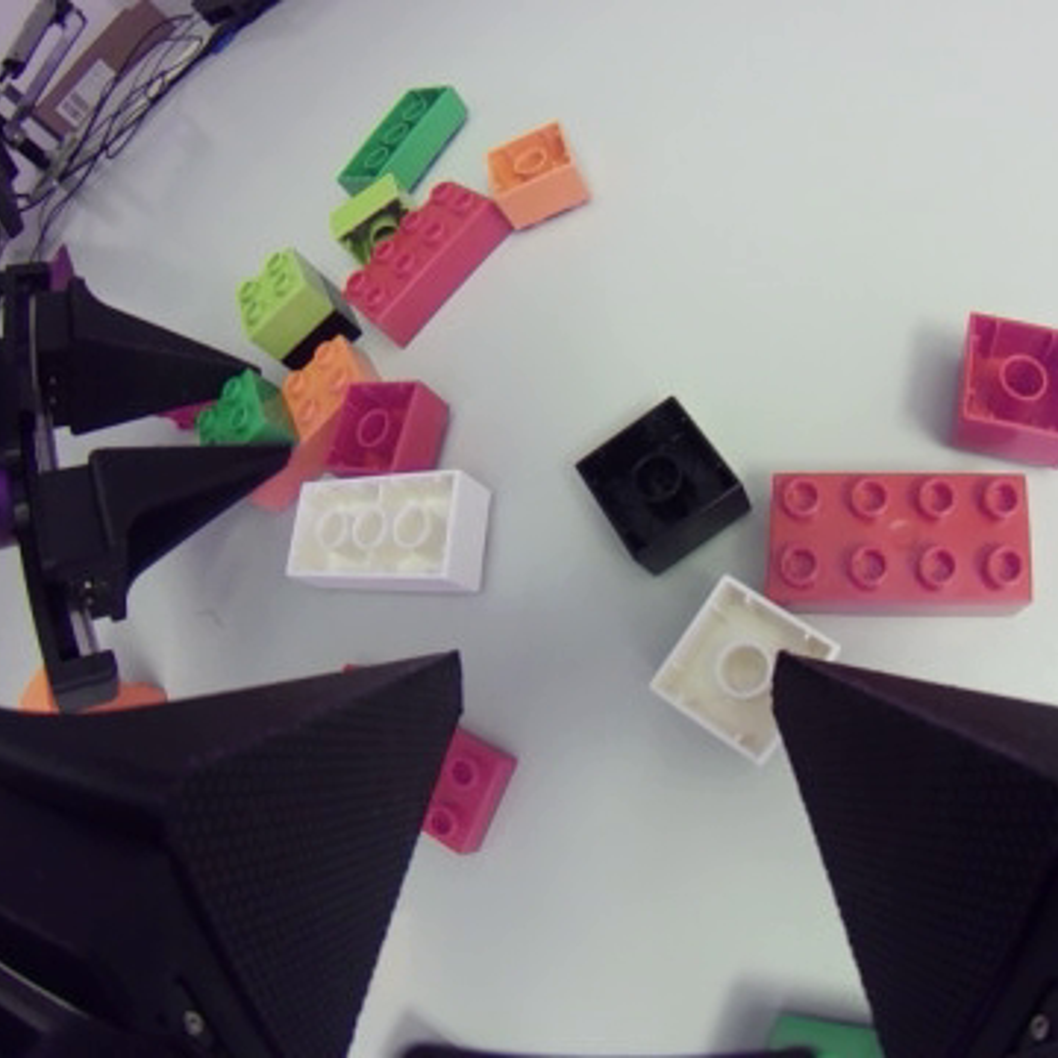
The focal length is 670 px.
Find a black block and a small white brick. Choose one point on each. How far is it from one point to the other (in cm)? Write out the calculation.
Black block: pixel (662, 483), depth ≈ 17.2 cm
Small white brick: pixel (395, 527), depth ≈ 18.5 cm
Gap in the image plane ≈ 7.7 cm
Depth gap = 18.5 - 17.2 = 1.3 cm
Straight-line distance = √(gap in the image plane² + depth gap²) = √(7.7² + 1.3²) = 7.8 cm
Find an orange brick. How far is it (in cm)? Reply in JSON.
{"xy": [539, 189], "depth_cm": 22.1}
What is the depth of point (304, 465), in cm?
22.0
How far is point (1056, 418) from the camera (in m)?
0.14
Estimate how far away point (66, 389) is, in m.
0.16
